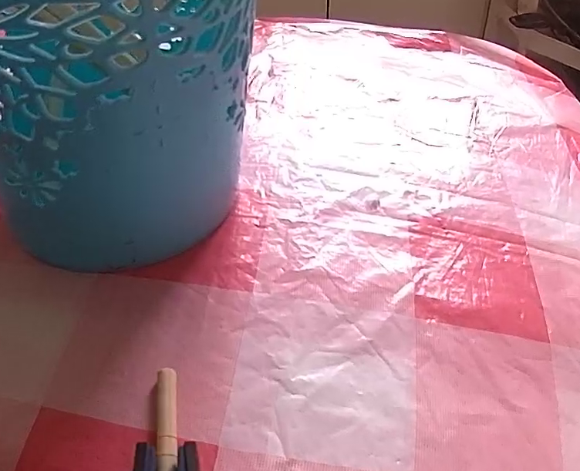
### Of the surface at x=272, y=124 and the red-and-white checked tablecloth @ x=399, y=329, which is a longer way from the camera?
The surface at x=272, y=124.

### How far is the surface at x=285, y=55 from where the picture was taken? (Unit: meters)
About 0.293 meters.

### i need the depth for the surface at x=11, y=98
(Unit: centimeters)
About 10.4 centimeters.

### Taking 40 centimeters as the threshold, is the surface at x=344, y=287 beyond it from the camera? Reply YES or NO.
NO.

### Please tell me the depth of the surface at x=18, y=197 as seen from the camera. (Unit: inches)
About 5.4 inches.

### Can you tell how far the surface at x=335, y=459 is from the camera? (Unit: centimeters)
About 12.2 centimeters.

